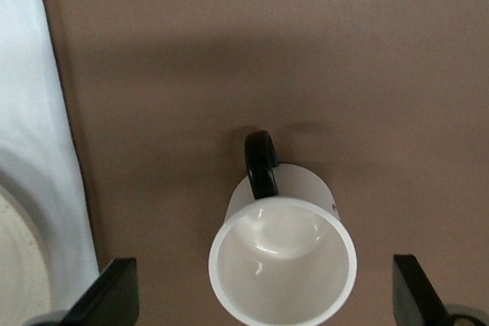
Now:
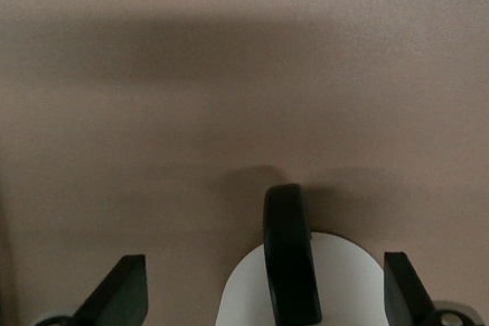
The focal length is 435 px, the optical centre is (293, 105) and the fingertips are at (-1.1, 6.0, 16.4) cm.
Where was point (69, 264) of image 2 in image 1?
[133, 200]
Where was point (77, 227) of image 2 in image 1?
[135, 175]
